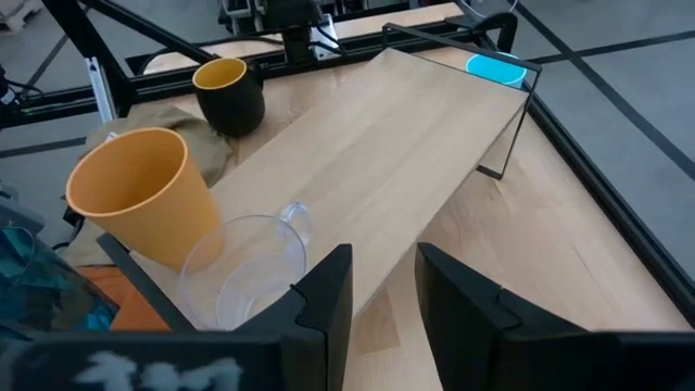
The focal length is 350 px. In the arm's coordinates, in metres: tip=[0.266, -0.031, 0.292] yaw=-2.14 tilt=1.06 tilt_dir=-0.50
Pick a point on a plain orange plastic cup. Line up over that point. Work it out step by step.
Plain orange plastic cup: at (136, 190)
Going straight down, the gripper lands at: (394, 379)
Gap right in the image ≈ -0.185 m
Gap up in the image ≈ 0.119 m
Image right, in the arm's axes = (cos(yaw), sin(yaw)) = (cos(-2.14), sin(-2.14)) = (-0.539, -0.842)
Image up, in the arm's axes = (-sin(yaw), cos(yaw)) = (0.842, -0.539)
Move = gap right * image right + gap up * image up = -0.185 * (-0.539, -0.842) + 0.119 * (0.842, -0.539) = (0.200, 0.092) m
Goal = tip + move = (0.266, -0.031) + (0.200, 0.092) = (0.466, 0.061) m
Distance to move = sqrt(0.200^2 + 0.092^2) = 0.220 m
Lined up before moving (within 0.02 m)? 0.220 >= 0.02, so no
